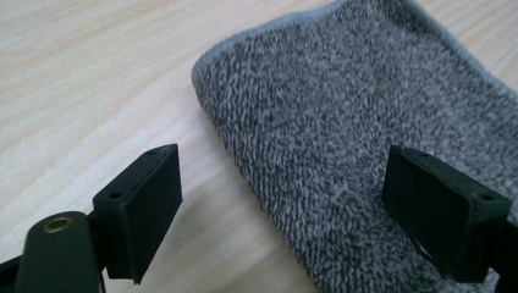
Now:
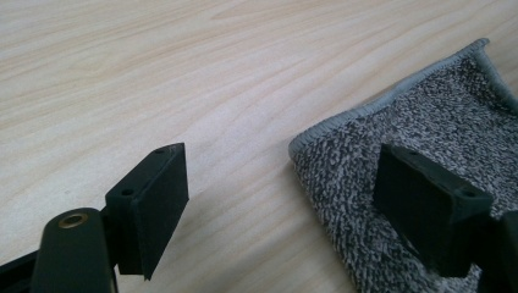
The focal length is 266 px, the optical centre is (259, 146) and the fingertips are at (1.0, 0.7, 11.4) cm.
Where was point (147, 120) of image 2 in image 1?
[82, 101]
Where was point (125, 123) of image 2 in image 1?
[60, 106]
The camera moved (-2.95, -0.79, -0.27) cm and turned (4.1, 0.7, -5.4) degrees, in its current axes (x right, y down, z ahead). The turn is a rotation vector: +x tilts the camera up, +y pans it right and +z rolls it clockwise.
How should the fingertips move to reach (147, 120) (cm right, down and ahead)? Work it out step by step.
In image 1: (82, 101)
Lens distortion: small
With the camera's turn undone = (82, 101) rotated by (-4.1, -0.7, 5.4) degrees = (84, 104)
Shift in x = 84 − 147 = -63 px
Pixels from centre = 84 − 259 = -175 px
Depth = (focal length × move right − pixels from centre × move ahead) / shift = (266 × (-2.95) − (-175) × (-0.27)) / (-63) = (-784.7 − 47.25) / (-63) = -831.95 / (-63) = 13.2 cm
Right of the camera = (x − centre x) × depth / focal length = (147 − 259) × 13.2 / 266 = -5.6 cm
Down from the camera = (y − centre y) × depth / focal length = (120 − 146) × 13.2 / 266 = -1.3 cm
Offset = (right, down, depth) − fingertips = (-5.6, -1.3, 13.2) − (1.0, 0.7, 11.4) = (-6.6, -2.0, 1.8) cm
Between the fingers? no
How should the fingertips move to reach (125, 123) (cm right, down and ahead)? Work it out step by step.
In image 1: (60, 106)
Lens distortion: small
With the camera's turn undone = (60, 106) rotated by (-4.1, -0.7, 5.4) degrees = (61, 106)
Shift in x = 61 − 125 = -64 px
Pixels from centre = 61 − 259 = -198 px
Depth = (focal length × move right − pixels from centre × move ahead) / shift = (266 × (-2.95) − (-198) × (-0.27)) / (-64) = (-784.7 − 53.46) / (-64) = -838.16 / (-64) = 13.1 cm
Right of the camera = (x − centre x) × depth / focal length = (125 − 259) × 13.1 / 266 = -6.6 cm
Down from the camera = (y − centre y) × depth / focal length = (123 − 146) × 13.1 / 266 = -1.1 cm
Offset = (right, down, depth) − fingertips = (-6.6, -1.1, 13.1) − (1.0, 0.7, 11.4) = (-7.6, -1.8, 1.7) cm
Between the fingers? no
